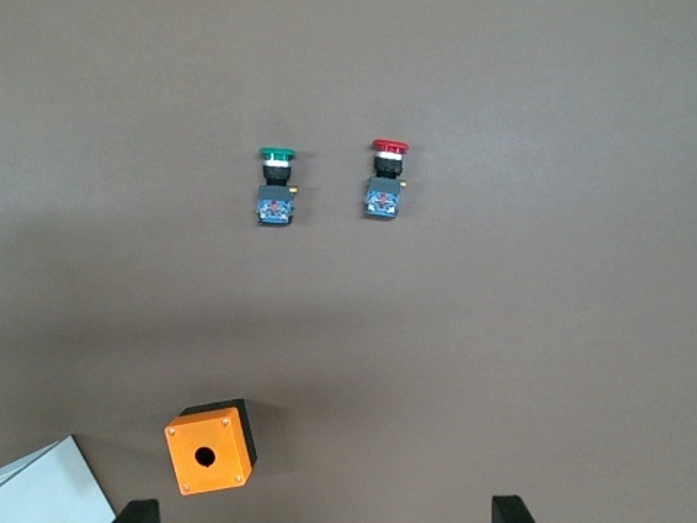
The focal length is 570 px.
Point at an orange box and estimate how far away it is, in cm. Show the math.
Location: (210, 442)
Opposite edges: (171, 456), (252, 438)
Size in the image = sqrt((252 - 171)^2 + (456 - 438)^2) = 83 px
Real size ≈ 8.7 cm
Distance from the camera = focal length * real size / size in the image = 570 * 8.7 / 83 = 59.7 cm
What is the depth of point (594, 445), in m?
0.65
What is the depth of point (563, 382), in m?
0.64
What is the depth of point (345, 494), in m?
0.66
